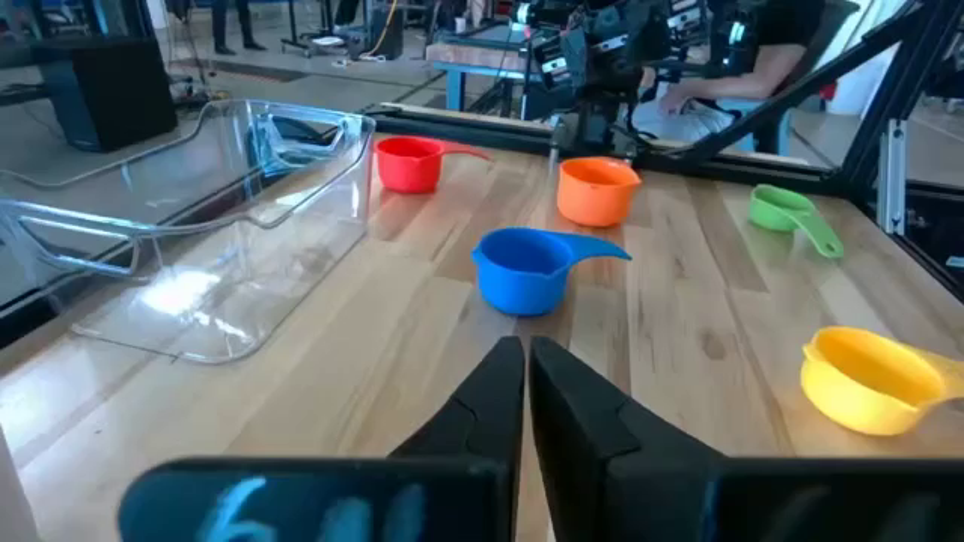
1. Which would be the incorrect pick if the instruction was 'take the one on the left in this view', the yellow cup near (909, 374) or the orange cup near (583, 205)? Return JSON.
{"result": "the yellow cup"}
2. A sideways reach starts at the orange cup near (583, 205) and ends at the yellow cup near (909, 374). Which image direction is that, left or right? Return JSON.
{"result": "right"}
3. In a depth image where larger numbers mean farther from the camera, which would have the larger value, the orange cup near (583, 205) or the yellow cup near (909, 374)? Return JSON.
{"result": "the orange cup"}
